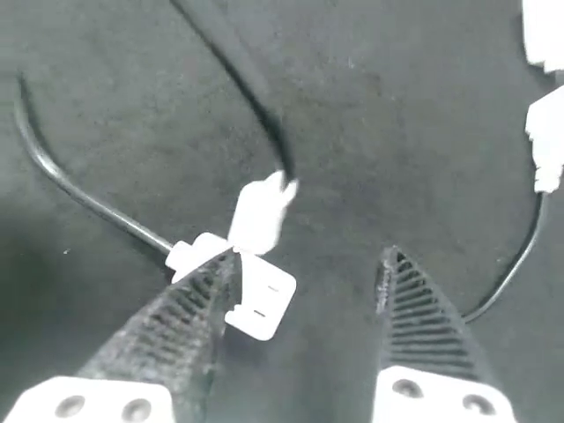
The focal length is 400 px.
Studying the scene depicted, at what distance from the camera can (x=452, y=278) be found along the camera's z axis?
0.211 meters

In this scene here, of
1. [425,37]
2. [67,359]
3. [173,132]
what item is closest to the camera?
[67,359]

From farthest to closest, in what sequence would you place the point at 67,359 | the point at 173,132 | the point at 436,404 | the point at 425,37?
the point at 425,37, the point at 173,132, the point at 67,359, the point at 436,404

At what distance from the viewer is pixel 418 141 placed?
23.1 cm

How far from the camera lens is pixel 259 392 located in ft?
0.602

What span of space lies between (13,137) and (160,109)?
0.072m

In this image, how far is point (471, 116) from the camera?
0.790 feet

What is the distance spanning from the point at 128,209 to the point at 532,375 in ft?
0.723

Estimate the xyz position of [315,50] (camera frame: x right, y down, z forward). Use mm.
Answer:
(22, -92, 238)

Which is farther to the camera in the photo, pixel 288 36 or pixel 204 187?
pixel 288 36

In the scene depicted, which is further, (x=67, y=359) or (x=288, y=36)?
(x=288, y=36)

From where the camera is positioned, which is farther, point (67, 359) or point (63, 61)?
point (63, 61)

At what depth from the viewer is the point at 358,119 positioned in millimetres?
229

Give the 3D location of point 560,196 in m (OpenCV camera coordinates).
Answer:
(0.166, -0.005, 0.234)

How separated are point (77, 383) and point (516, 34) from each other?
307mm

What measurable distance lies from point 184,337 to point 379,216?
146 mm

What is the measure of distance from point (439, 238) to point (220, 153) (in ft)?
0.413

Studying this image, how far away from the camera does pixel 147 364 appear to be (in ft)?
0.276

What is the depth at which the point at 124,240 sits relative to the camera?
0.194 m

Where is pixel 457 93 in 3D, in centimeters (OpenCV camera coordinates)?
(10.9, -6.8, 24.4)

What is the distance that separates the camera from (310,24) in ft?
0.796

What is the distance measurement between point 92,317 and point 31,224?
0.176 feet

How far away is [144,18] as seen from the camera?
22.8cm
